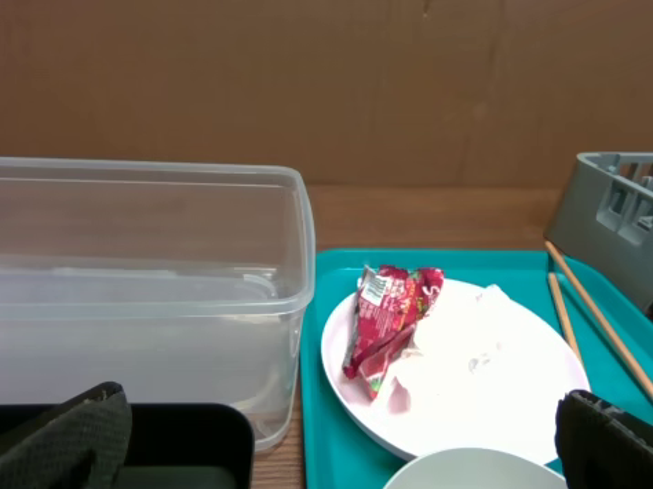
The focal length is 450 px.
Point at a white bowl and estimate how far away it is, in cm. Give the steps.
Position in the image: (464, 470)
Edge pixels: (398, 471), (553, 471)
Size in the image = 553 - 398 = 155 px
Actual size ~ 7.6 cm
Depth = focal length * actual size / size in the image = 450 * 7.6 / 155 = 22.1 cm
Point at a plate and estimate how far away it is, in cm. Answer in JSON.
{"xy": [535, 372], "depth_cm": 32.9}
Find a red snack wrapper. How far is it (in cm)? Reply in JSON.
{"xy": [397, 294], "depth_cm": 35.5}
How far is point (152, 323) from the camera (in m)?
0.215
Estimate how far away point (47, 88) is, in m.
0.507
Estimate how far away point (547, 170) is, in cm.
66.4
